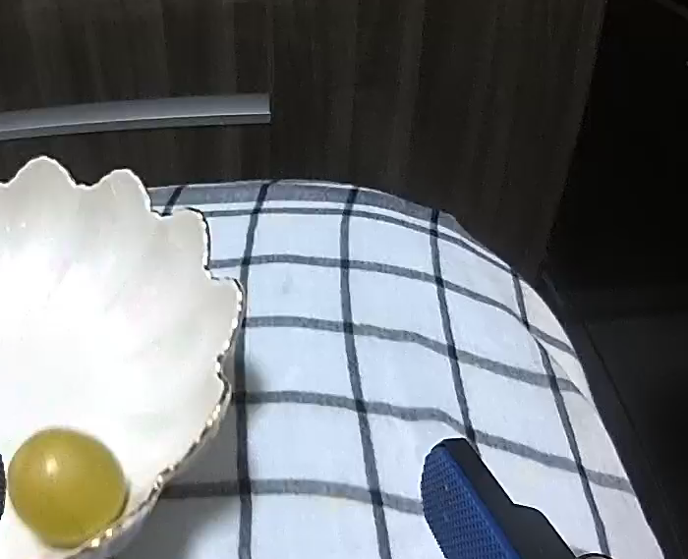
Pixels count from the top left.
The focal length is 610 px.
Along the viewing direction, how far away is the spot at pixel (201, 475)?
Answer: About 0.267m
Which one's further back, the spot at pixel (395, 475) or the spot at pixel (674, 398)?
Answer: The spot at pixel (674, 398)
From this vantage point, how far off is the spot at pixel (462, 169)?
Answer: About 0.798m
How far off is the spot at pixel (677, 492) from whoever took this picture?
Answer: About 0.561m
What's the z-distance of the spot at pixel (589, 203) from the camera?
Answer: About 0.737m
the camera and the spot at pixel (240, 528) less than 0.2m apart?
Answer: No
